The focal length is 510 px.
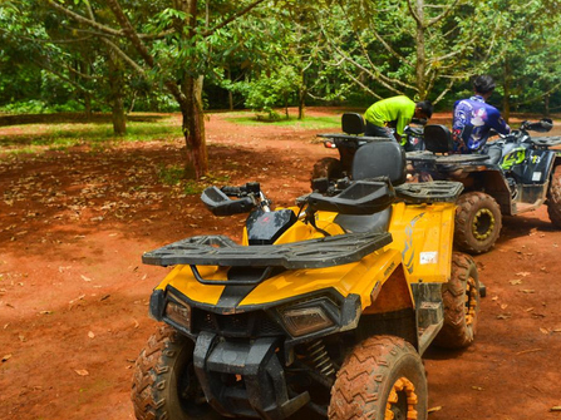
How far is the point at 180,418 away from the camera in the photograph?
297 cm

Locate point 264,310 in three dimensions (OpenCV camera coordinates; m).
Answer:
(-0.07, 0.48, 2.45)

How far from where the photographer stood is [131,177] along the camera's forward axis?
39.5ft

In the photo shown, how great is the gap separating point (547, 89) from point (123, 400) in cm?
2617

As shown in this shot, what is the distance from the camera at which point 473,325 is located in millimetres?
4025

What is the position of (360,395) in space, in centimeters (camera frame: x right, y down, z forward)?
(39, 91, 241)

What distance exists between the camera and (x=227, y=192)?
3591 mm

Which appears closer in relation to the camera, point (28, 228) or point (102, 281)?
point (102, 281)

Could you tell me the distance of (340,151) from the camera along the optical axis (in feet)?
27.0

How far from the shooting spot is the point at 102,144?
56.0ft

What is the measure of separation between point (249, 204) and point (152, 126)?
21.3 metres

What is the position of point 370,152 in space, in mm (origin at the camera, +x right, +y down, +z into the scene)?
(654, -409, 3636)

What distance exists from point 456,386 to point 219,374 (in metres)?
1.80

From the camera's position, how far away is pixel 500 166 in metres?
6.72

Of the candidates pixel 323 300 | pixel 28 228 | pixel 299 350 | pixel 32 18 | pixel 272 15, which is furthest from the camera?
pixel 32 18

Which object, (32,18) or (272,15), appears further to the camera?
(32,18)

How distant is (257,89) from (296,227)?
23.4 meters

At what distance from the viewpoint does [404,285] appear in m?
3.04

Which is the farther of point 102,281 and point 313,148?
point 313,148

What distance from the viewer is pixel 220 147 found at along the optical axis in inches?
664

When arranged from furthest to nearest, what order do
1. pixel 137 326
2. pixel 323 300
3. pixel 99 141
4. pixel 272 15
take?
1. pixel 99 141
2. pixel 272 15
3. pixel 137 326
4. pixel 323 300

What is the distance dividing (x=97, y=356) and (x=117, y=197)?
6.07m

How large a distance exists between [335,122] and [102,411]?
73.9ft
